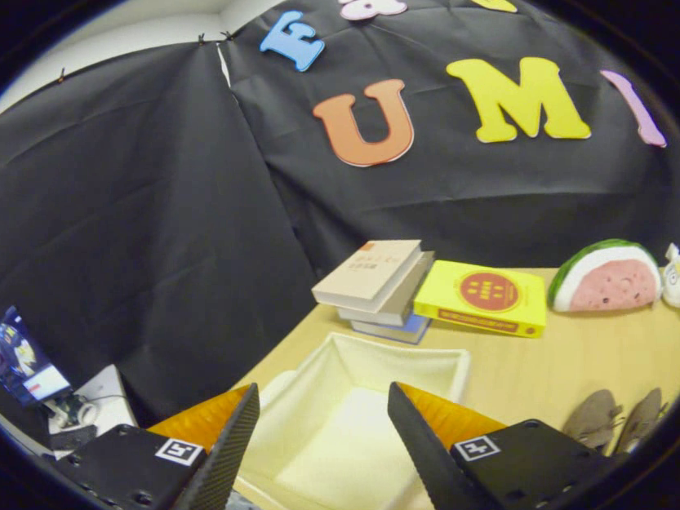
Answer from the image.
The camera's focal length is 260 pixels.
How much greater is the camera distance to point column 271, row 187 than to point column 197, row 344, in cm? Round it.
24 cm
